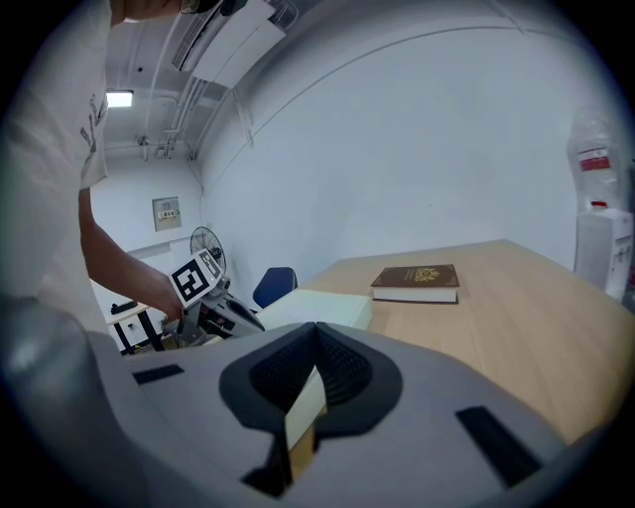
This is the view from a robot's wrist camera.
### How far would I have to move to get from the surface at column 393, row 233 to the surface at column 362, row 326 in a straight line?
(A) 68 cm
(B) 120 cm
A

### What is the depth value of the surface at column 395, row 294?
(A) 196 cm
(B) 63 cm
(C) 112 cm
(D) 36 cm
D

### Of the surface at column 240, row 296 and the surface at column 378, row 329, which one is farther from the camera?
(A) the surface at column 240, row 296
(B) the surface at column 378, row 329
A

